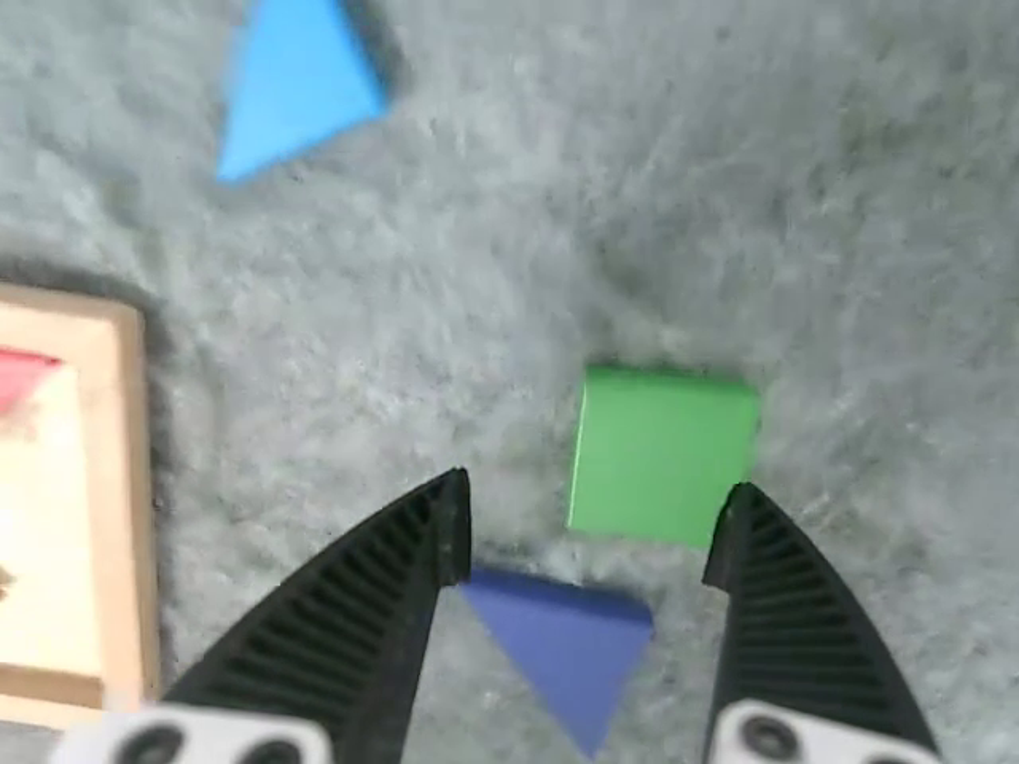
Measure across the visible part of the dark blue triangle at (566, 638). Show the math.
Real size ≈ 3.3 cm
Endpoints: (522, 672), (623, 595)
Size in the image = sqrt((623 - 522)^2 + (672 - 595)^2) = 127 px
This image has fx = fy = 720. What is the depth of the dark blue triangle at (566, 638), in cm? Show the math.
Depth = focal length * real size / size in the image = 720 * 3.3 / 127 = 18.7 cm
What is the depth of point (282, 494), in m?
0.170
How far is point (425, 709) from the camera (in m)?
0.198
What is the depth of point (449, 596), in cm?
18.1
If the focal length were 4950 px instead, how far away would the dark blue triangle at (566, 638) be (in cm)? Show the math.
Depth = focal length * real size / size in the image = 4950 * 3.3 / 127 = 128.6 cm
